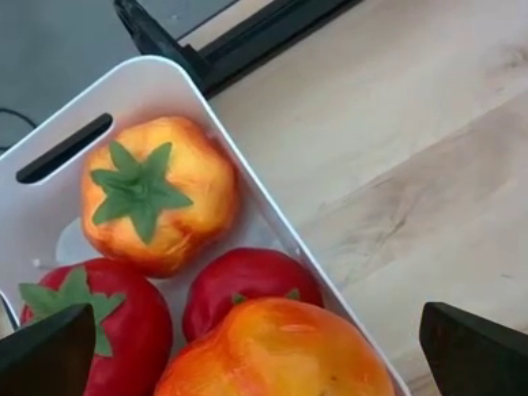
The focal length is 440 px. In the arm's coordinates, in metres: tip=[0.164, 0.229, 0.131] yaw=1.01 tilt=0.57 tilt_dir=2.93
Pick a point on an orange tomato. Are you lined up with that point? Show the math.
Orange tomato: pixel (285, 359)
Going straight down, the gripper lands at: (270, 327)
Offset right in the picture ≈ 0.005 m
Offset up in the picture ≈ -0.010 m
Picture right, in the arm's axes = (cos(yaw), sin(yaw)) = (cos(1.01), sin(1.01)) = (0.532, 0.847)
Picture up, in the arm's axes = (-sin(yaw), cos(yaw)) = (-0.847, 0.532)
Move = offset right × picture right + offset up × picture up = 0.005 × (0.532, 0.847) + (-0.010) × (-0.847, 0.532) = (0.011, -0.001) m
Goal = tip + move = (0.164, 0.229) + (0.011, -0.001) = (0.175, 0.228) m
Length of the move = √(0.011² + (-0.001)²) = 0.011 m
Lined up (within 0.02 m)? 0.011 < 0.02, so yes
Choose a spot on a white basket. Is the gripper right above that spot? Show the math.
White basket: pixel (10, 229)
Going straight down, the gripper lands at: (270, 327)
Offset right in the picture ≈ -0.142 m
Offset up in the picture ≈ 0.051 m
Picture right, in the arm's axes = (cos(yaw), sin(yaw)) = (cos(1.01), sin(1.01)) = (0.532, 0.847)
Picture up, in the arm's axes = (-sin(yaw), cos(yaw)) = (-0.847, 0.532)
Move = offset right × picture right + offset up × picture up = -0.142 × (0.532, 0.847) + 0.051 × (-0.847, 0.532) = (-0.119, -0.093) m
Goal = tip + move = (0.164, 0.229) + (-0.119, -0.093) = (0.045, 0.136) m
Length of the move = √((-0.119)² + (-0.093)²) = 0.151 m
Lined up (within 0.02 m)? 0.151 ≥ 0.02, so no
